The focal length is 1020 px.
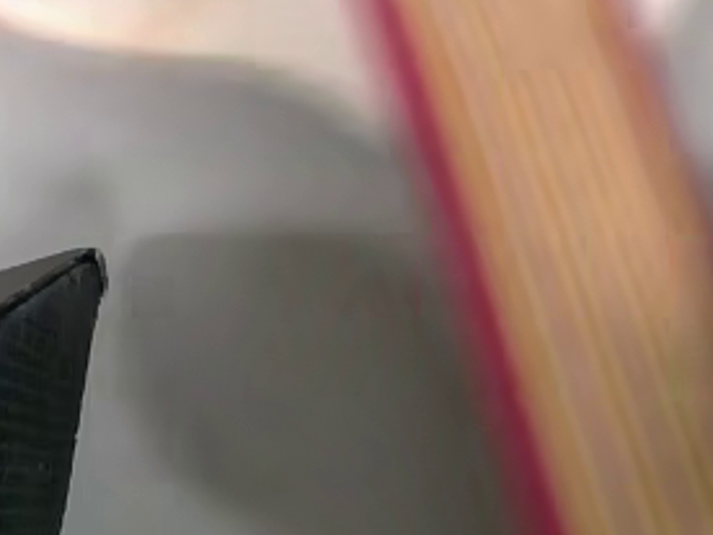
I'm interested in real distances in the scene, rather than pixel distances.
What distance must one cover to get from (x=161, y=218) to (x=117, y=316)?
1.2 centimetres

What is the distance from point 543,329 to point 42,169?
6.4 cm

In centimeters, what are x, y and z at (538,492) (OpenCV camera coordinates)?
(1.6, 2.0, 9.2)

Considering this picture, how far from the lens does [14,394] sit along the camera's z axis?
0.078 metres

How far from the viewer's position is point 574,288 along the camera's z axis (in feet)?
0.312

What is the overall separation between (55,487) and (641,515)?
51 mm

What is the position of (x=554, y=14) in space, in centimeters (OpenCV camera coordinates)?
(2.0, -2.6, 10.2)

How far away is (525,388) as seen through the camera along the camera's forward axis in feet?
0.306

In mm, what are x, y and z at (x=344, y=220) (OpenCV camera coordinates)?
(-1, -5, 117)

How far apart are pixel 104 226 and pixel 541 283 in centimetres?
5.3

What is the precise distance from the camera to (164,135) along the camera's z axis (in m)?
0.122

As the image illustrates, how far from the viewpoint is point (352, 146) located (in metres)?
0.120

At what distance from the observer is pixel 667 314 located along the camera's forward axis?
0.094 m

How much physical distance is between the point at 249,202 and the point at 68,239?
2.2 centimetres

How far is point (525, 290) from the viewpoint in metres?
0.095

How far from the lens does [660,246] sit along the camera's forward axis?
0.096m

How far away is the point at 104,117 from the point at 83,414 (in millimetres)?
36

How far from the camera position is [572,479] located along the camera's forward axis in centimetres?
9.1
